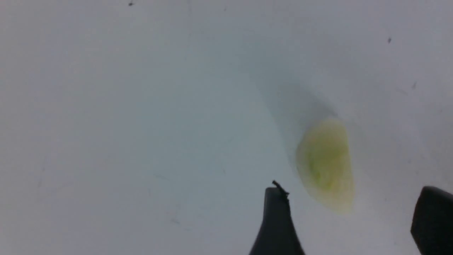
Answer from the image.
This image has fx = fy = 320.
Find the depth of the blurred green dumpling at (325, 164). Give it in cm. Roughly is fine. The blurred green dumpling at (325, 164) sits about 21 cm away.
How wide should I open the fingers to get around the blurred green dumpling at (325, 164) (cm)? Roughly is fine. Somewhere near 4 cm.
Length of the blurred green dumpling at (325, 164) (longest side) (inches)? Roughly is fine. Around 2 in long.
